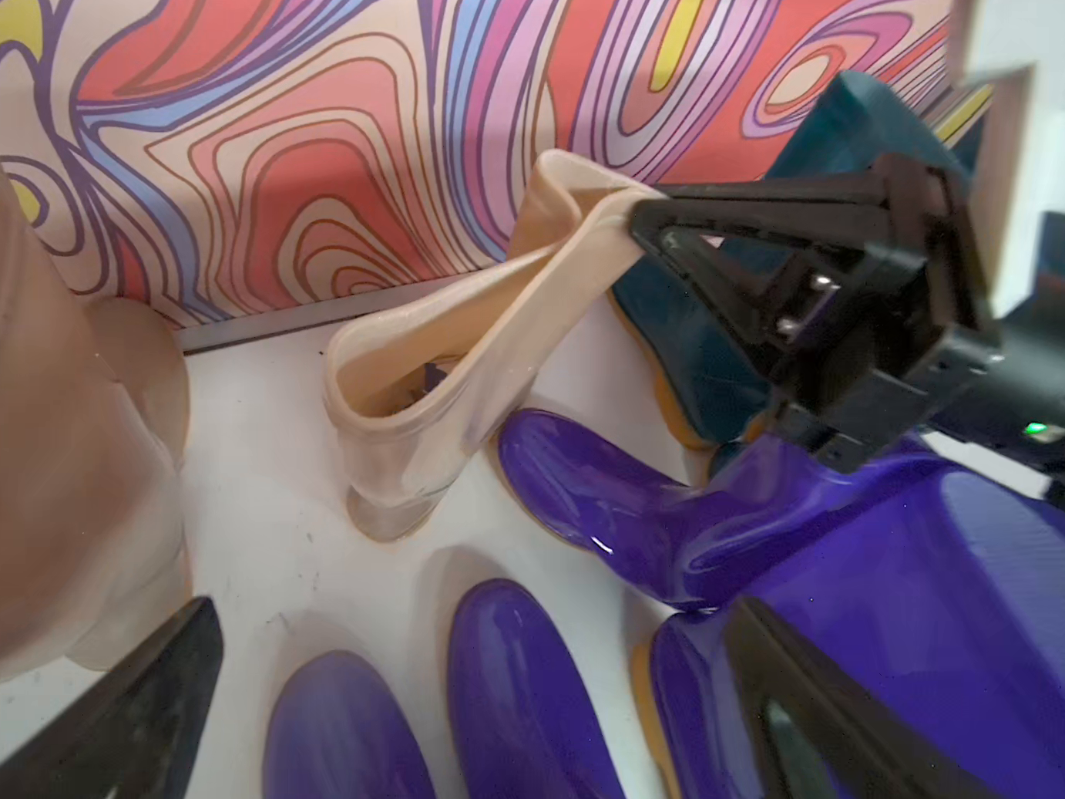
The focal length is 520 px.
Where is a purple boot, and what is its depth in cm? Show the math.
Location: (343, 756)
Edges: (268, 728), (410, 728)
Size in pixels = 410 - 268 = 142 px
Actual size: about 7.9 cm
Depth = focal length * actual size / size in pixels = 520 * 7.9 / 142 = 28.9 cm
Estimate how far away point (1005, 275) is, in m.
0.15
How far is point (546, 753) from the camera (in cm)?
29.5
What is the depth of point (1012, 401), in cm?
16.4
